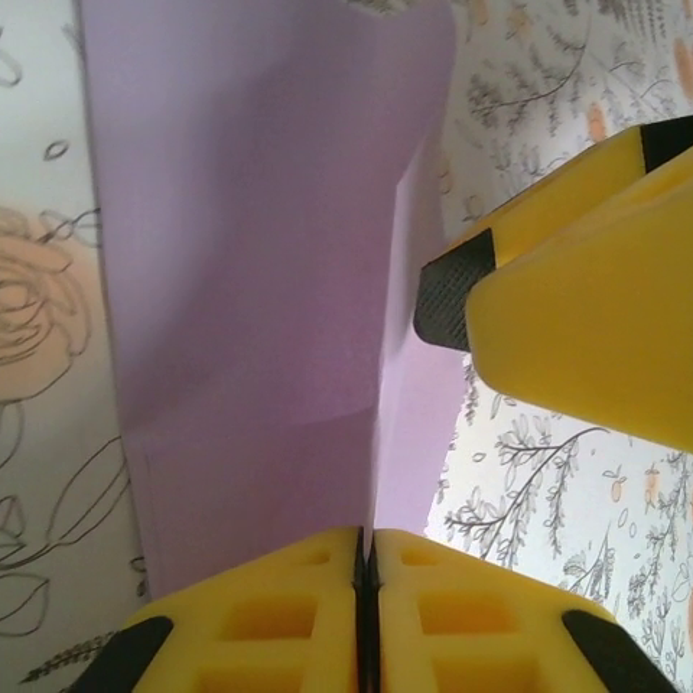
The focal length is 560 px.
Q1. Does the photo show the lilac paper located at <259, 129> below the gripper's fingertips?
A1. no

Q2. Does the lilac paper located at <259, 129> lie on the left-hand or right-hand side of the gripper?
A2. left

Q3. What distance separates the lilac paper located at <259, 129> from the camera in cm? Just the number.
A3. 11.9

